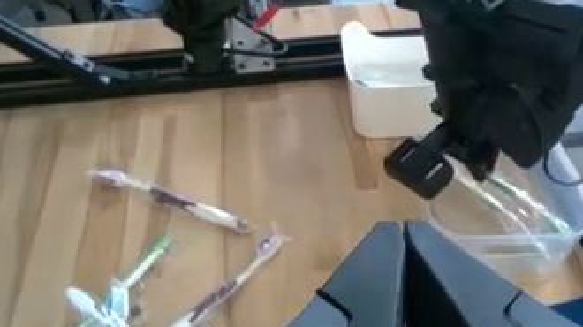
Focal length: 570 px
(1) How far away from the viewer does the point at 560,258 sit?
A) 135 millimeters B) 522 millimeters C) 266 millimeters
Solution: B
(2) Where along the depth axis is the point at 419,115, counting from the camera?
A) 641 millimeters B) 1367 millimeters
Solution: A
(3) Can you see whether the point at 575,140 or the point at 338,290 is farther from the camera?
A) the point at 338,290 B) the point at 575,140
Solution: B
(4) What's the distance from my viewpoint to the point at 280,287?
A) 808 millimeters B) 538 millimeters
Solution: B
